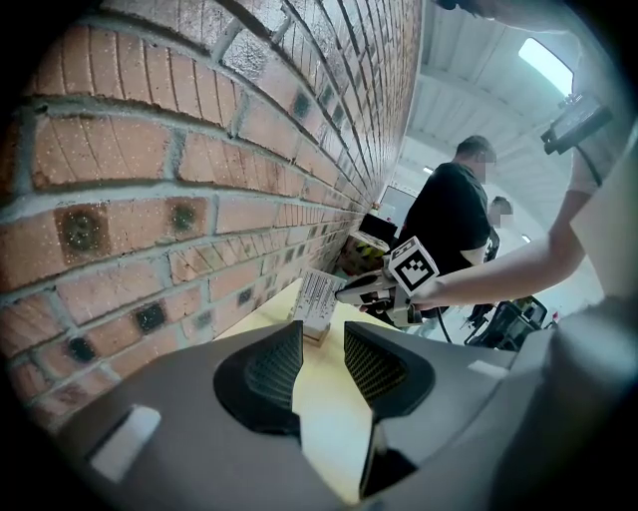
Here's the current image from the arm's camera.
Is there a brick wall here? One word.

Yes

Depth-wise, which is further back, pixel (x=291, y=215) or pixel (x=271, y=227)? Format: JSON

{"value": "pixel (x=291, y=215)"}

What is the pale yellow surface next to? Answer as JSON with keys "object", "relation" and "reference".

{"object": "pale yellow surface", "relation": "next to", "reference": "brick wall"}

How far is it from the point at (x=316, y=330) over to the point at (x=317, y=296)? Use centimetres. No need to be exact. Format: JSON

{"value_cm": 9}

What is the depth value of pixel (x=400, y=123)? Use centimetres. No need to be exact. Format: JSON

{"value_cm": 105}

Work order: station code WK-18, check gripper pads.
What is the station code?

WK-18

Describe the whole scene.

A dark ribbed gripper is open over a pale yellow surface beside a brick wall. A person's arm reaches in from the right, near a device carrying a black-and-white square marker. Other people stand in the background of a bright room with a white ceiling.

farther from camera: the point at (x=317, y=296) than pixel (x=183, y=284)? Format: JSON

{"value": true}

